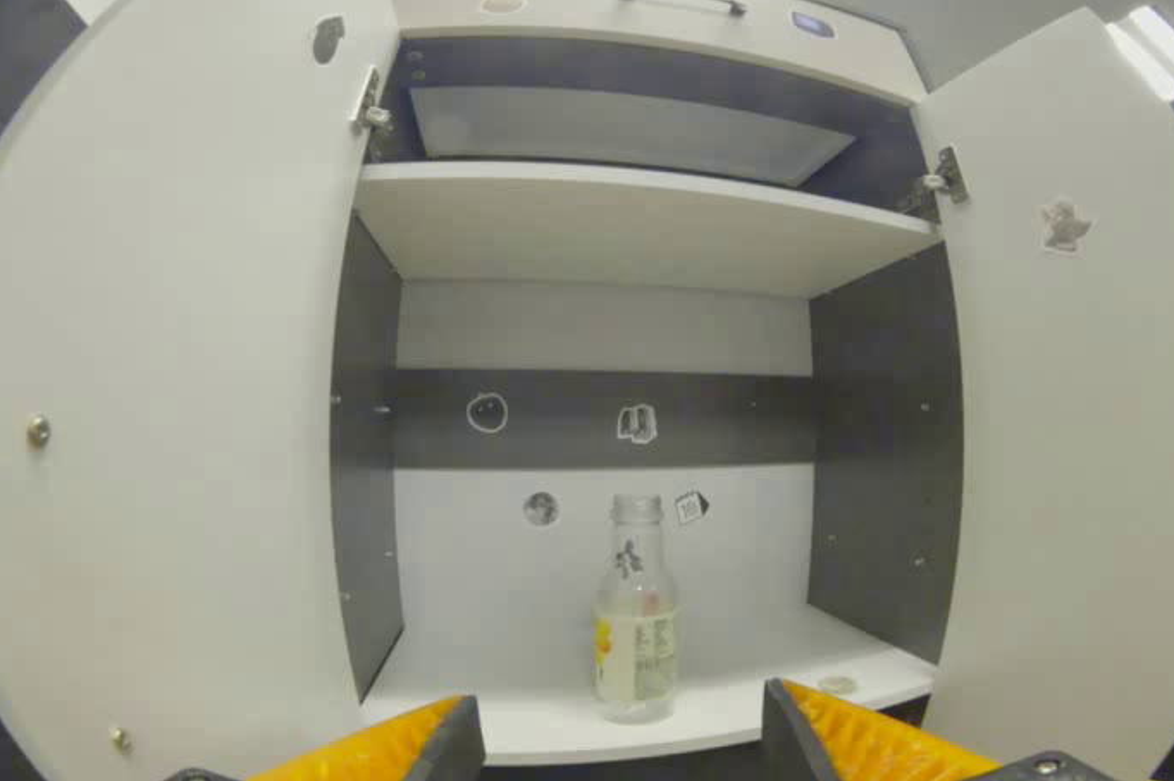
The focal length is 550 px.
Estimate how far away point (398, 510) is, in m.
0.579
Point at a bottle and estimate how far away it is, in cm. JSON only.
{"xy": [636, 609], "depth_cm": 37.9}
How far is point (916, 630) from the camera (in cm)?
44.2
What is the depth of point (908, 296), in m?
0.470
